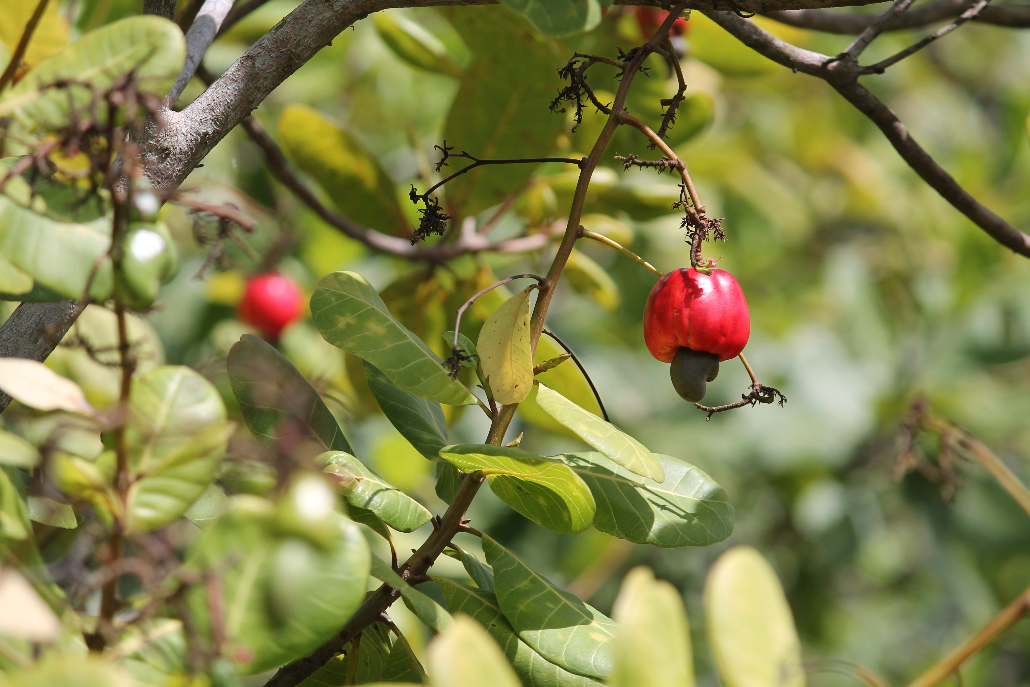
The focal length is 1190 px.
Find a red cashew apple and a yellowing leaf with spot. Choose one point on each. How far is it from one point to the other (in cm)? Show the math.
Red cashew apple: pixel (695, 326), depth: about 67.1 cm
Yellowing leaf with spot: pixel (508, 349), depth: about 61.2 cm
Offset in the image plane: about 10.6 cm
Depth offset = 67.1 - 61.2 = 5.9 cm
Total distance = sqrt(offset in the image plane^2 + depth offset^2) = sqrt(10.6^2 + 5.9^2) = 12.1 cm
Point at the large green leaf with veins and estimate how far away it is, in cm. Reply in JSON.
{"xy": [654, 503], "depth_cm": 65.7}
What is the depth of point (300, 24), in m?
0.63
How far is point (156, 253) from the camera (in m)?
0.48
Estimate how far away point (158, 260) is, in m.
0.48
